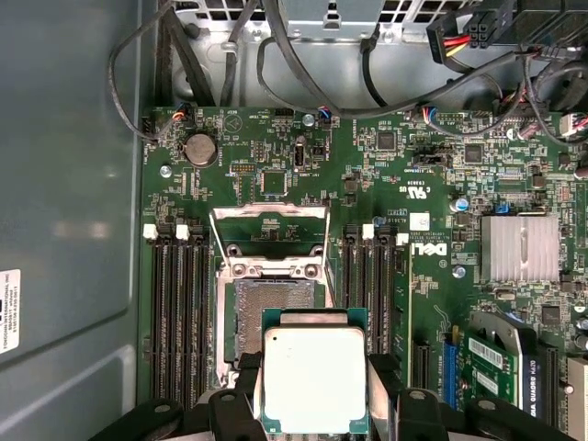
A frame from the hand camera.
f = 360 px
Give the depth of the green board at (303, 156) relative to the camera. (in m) approximately 0.232m
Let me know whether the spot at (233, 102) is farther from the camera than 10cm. yes
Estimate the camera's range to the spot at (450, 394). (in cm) approximately 22.9cm
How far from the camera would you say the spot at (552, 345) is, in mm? approximately 233mm
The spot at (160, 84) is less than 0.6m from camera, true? yes
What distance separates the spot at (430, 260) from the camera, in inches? approximately 9.4in
